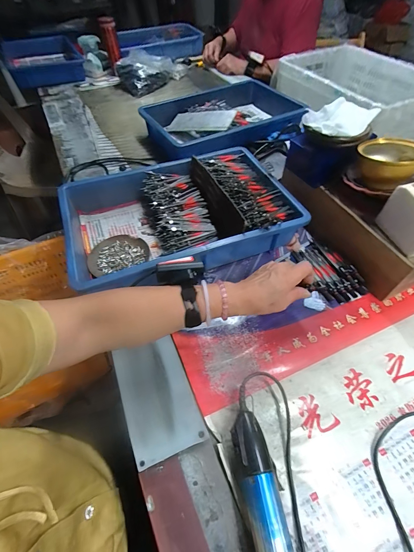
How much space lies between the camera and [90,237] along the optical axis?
568mm

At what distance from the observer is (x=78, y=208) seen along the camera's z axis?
23.86 inches

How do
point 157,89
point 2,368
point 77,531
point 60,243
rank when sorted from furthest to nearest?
point 157,89 > point 60,243 > point 77,531 > point 2,368

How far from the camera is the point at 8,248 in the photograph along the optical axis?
2.398 ft

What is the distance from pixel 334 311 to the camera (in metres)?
0.47

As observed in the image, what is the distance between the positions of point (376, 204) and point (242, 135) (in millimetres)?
419

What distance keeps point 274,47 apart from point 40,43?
3.613ft

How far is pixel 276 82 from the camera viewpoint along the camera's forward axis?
3.425 feet

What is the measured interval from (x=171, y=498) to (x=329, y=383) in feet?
0.85

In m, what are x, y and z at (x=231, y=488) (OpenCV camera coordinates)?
(0.030, 0.253, 0.320)

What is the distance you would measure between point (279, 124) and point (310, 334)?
0.60 meters

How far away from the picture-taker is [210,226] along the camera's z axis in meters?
0.55

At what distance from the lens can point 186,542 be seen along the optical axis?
11.54 inches

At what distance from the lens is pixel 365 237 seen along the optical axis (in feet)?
1.55

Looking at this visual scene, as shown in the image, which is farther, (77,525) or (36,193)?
(36,193)

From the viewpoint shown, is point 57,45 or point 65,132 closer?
point 65,132

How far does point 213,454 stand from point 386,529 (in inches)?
8.11

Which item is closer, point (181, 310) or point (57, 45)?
point (181, 310)

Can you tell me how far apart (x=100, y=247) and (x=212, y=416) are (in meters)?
0.37

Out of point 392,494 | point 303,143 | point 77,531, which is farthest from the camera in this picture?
point 303,143

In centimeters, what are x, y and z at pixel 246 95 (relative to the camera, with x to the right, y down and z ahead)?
(13.5, -61.5, 91.6)

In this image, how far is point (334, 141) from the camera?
0.47 m

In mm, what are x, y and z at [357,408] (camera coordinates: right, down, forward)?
(211, 186, 378)
